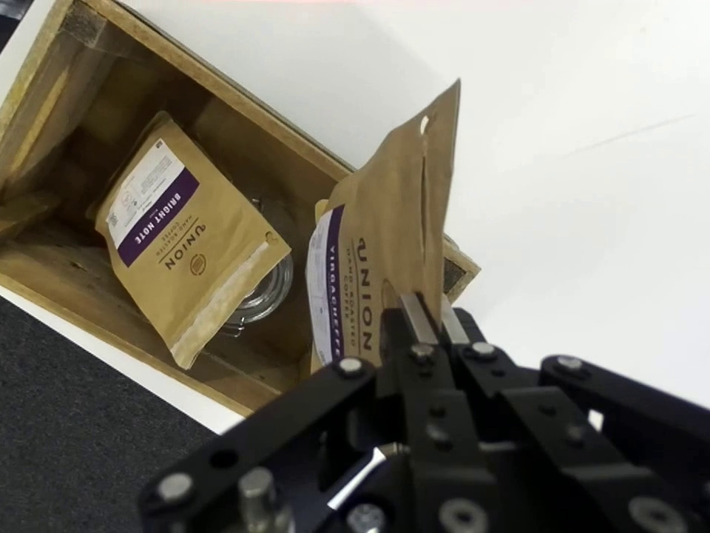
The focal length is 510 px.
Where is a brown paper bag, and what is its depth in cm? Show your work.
Pixel: (195, 245)
Endpoints: (125, 286), (232, 185)
Size in the image = sqrt((232 - 125)**2 + (286 - 185)**2) = 147 px
Real size ~ 12.5 cm
Depth = focal length * real size / size in the image = 510 * 12.5 / 147 = 43.4 cm
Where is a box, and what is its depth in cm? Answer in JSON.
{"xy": [106, 72], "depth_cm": 46.6}
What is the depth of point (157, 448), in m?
1.51
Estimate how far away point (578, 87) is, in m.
0.51
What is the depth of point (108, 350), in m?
0.56
